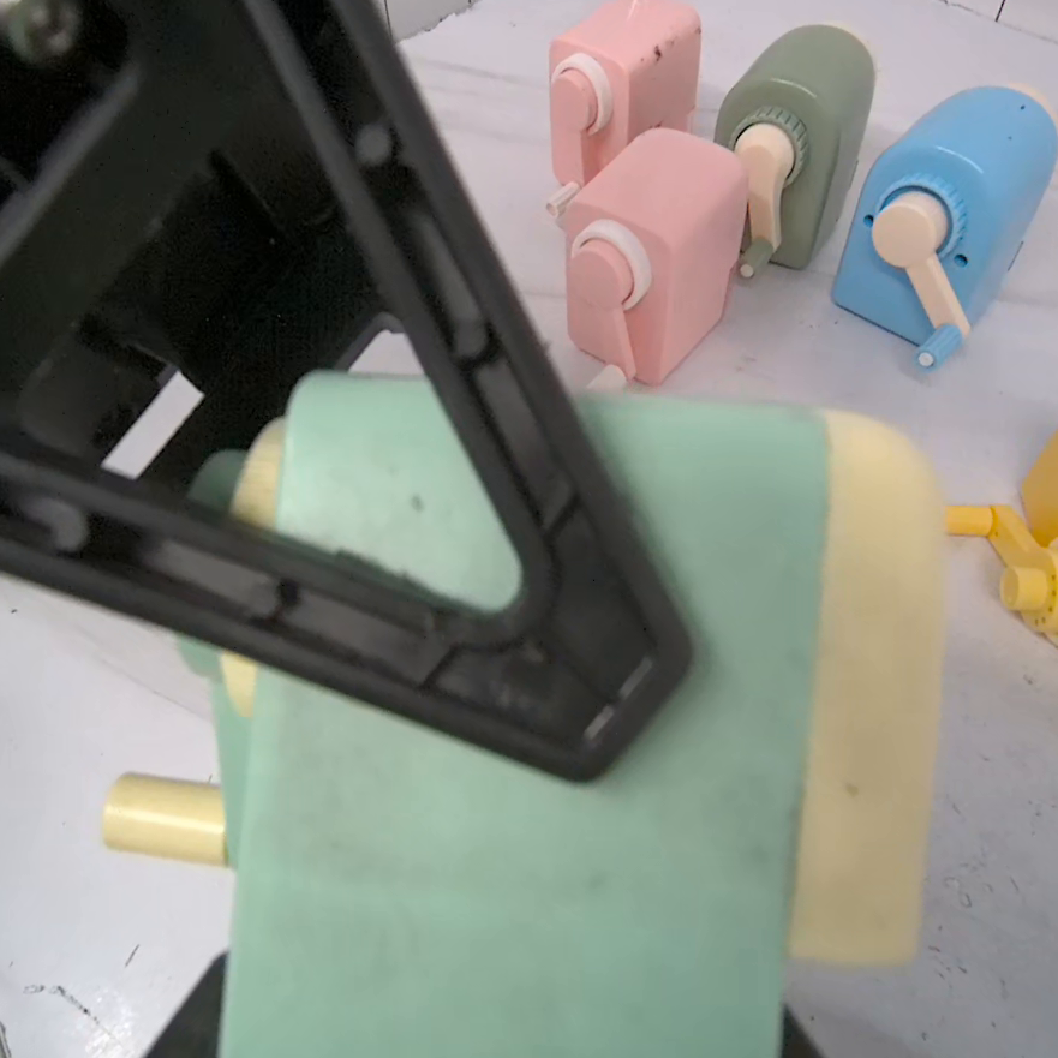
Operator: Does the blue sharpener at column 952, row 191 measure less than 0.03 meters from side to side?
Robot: nope
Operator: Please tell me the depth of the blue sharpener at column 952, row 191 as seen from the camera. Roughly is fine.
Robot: 31 centimeters
